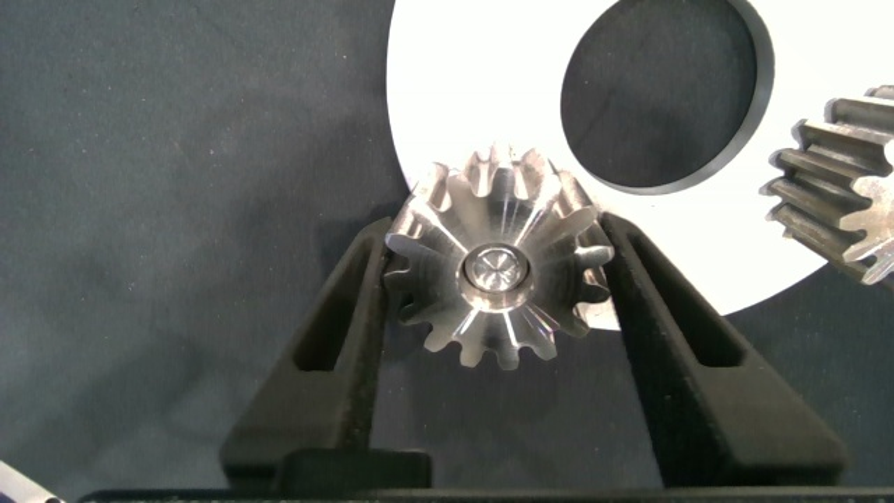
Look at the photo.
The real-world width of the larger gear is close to 5 centimetres.
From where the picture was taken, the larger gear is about 10 centimetres away.
